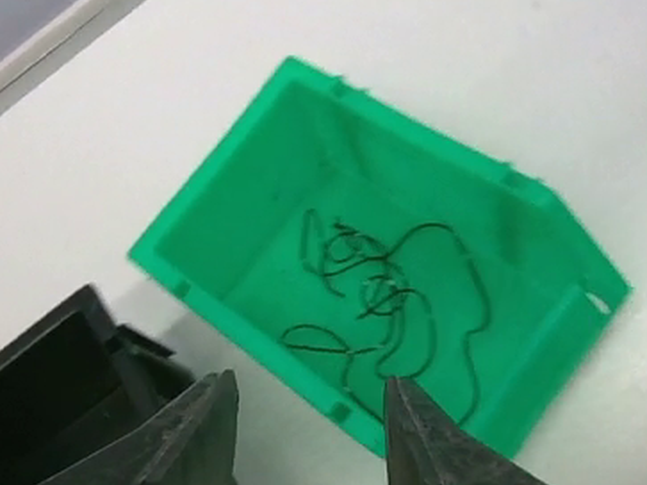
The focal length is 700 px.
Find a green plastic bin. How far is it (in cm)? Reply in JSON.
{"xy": [350, 243], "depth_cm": 36.4}
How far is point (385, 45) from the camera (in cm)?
40.1
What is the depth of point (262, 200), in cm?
35.2
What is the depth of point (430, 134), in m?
0.29
